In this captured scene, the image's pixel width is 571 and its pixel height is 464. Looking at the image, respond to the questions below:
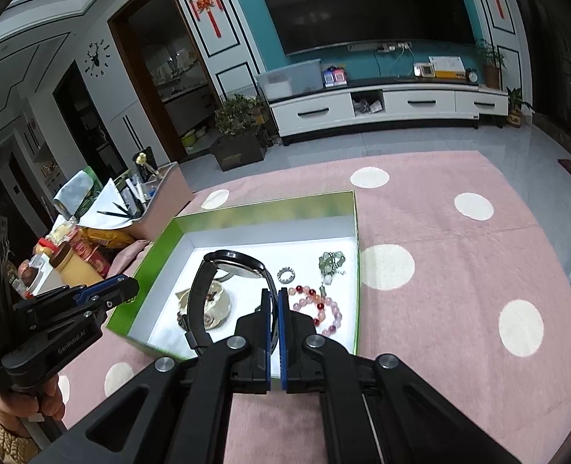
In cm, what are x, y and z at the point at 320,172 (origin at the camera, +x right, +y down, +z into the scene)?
(7.0, -11.8, 45.7)

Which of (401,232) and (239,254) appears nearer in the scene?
(239,254)

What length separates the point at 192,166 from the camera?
2242 millimetres

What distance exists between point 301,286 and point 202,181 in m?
1.740

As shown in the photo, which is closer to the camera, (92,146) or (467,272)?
(467,272)

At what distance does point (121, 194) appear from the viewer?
47.2 cm

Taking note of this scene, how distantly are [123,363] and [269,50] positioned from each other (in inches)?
83.65

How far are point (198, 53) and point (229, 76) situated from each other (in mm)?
394

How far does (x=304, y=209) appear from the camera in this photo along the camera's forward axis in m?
0.290

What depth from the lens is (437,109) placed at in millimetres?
1316

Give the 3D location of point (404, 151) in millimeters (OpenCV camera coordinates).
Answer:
(763, -515, 1308)

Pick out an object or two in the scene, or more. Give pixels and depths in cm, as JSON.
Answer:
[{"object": "dotted pink cloth", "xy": [451, 293], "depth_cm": 20.3}, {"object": "black watch", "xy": [198, 299], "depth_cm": 13.1}]

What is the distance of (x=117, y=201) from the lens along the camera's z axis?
461 mm

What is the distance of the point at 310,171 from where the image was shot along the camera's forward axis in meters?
0.470

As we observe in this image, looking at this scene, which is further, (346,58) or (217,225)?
(346,58)

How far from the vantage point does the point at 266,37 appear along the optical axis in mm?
1437

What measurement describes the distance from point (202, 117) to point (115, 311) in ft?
12.047

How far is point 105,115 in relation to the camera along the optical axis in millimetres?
2061
